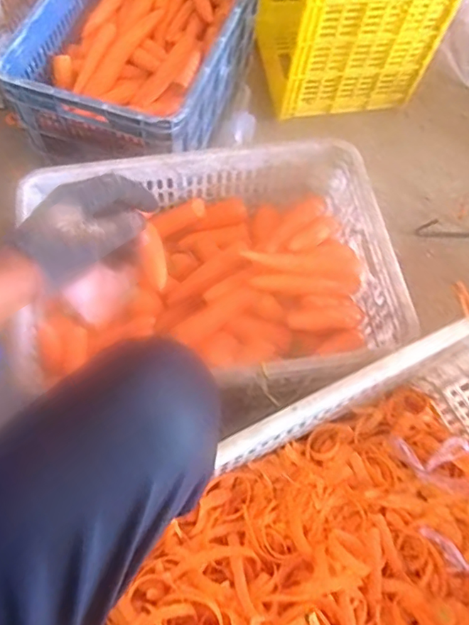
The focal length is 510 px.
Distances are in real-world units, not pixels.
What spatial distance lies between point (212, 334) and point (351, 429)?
27.3cm

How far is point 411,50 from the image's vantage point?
41.92 inches

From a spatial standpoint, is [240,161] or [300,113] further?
[300,113]

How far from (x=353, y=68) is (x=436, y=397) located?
685mm

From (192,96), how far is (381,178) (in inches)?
19.03

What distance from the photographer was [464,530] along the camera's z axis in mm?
775

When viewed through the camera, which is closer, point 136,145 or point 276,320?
point 276,320

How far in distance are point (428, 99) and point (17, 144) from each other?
97.2cm

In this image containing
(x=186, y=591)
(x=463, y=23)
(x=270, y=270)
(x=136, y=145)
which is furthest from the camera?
(x=463, y=23)

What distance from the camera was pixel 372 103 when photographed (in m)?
1.180

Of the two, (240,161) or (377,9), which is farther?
(377,9)

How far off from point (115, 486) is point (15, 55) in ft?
2.712

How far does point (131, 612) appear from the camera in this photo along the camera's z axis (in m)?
0.624

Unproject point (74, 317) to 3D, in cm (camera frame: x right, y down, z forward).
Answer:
(-24.2, 0.5, 75.1)

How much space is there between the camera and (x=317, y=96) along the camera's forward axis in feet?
3.694

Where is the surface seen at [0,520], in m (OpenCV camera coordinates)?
(-0.177, 0.155, 0.381)

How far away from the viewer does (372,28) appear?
3.231ft

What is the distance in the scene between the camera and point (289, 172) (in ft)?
2.807

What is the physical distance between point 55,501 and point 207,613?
342mm

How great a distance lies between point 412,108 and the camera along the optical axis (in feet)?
4.018

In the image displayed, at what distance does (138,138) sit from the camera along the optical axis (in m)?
0.869

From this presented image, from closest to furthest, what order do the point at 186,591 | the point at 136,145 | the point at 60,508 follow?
the point at 60,508 < the point at 186,591 < the point at 136,145

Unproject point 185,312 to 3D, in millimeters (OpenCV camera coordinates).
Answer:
(-79, -2, 794)
